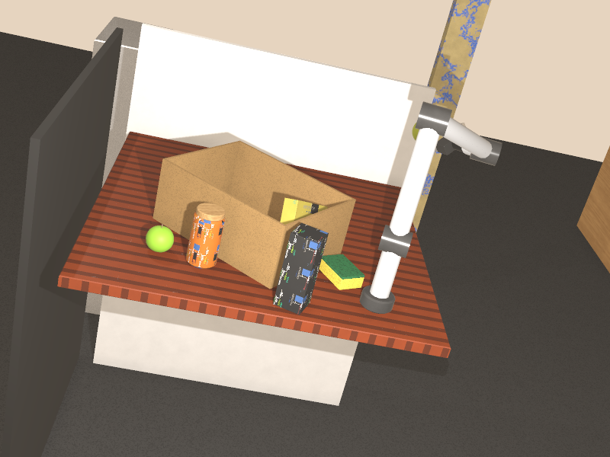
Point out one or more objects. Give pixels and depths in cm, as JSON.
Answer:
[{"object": "jar", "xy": [206, 235], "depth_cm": 197.3}]

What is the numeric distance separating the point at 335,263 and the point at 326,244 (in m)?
0.057

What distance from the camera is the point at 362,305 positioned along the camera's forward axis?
202.9 cm

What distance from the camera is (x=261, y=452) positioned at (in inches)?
112.41

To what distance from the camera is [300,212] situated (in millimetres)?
2043

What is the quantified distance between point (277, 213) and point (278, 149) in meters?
0.446

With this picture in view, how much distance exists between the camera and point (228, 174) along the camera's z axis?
2367 millimetres

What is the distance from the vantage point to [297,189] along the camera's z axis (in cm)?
226.3

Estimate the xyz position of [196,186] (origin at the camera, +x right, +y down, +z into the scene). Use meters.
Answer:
(-0.266, -0.104, 2.072)

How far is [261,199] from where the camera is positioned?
7.702 feet

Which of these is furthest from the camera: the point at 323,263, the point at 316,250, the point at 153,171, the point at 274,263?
the point at 153,171

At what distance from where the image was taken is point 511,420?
10.986ft

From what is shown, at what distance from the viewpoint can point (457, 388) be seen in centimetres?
346.7

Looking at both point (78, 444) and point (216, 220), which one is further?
point (78, 444)

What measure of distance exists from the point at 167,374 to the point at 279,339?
1.442 feet

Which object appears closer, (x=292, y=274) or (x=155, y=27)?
(x=292, y=274)

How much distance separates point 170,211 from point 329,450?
1220mm

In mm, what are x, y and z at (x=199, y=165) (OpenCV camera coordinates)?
(-280, -167, 2242)
